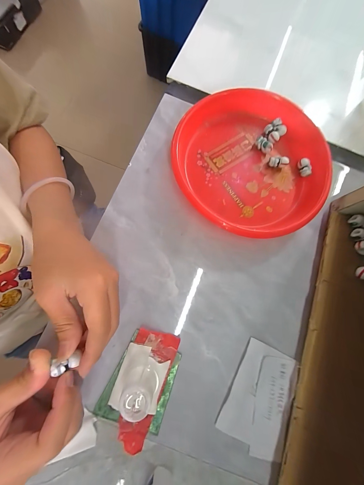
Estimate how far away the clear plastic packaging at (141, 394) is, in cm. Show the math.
Endpoints: (151, 358), (128, 422)
True size ≈ 6.4 cm
Size in pixels = √((151 − 128)² + (422 − 358)²) = 68 px
Focal length ≈ 190 px
Depth = focal length × true size / size in pixels = 190 × 6.4 / 68 = 17.9 cm
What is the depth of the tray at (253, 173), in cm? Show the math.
Endpoints: (170, 161), (332, 161)
True size ≈ 20.6 cm
Size in pixels = 332 − 170 = 162 px
Depth = focal length × true size / size in pixels = 190 × 20.6 / 162 = 24.2 cm
